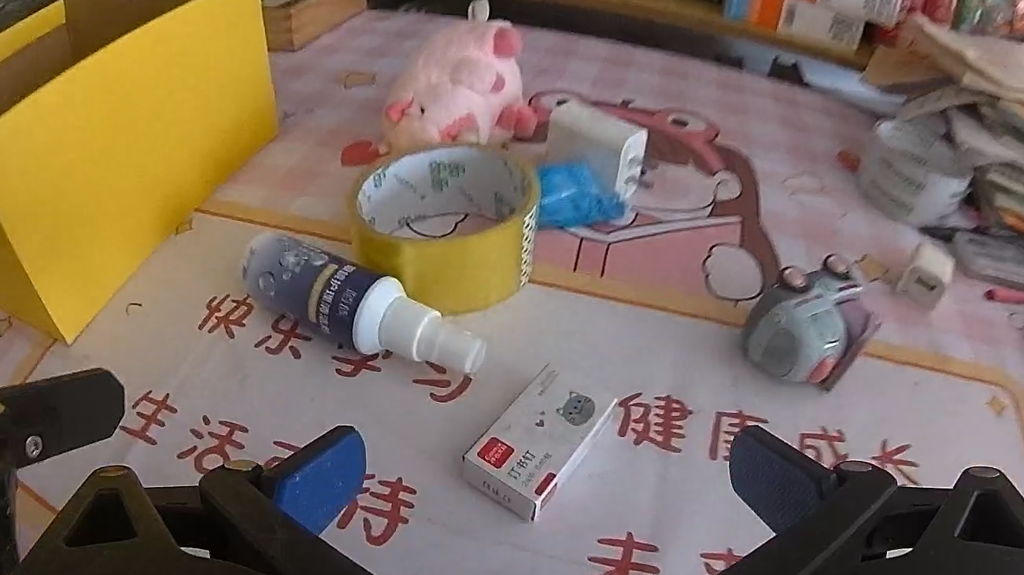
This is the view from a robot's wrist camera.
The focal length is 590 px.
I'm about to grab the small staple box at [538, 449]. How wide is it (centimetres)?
3.2 cm
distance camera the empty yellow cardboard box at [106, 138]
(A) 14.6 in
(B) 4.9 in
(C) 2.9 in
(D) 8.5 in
D
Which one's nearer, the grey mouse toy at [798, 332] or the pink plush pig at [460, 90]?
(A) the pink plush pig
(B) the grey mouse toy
B
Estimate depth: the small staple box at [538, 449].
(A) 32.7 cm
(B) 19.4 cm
B
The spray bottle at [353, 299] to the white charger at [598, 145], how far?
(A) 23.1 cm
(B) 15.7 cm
B
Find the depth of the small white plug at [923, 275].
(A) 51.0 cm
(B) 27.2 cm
B
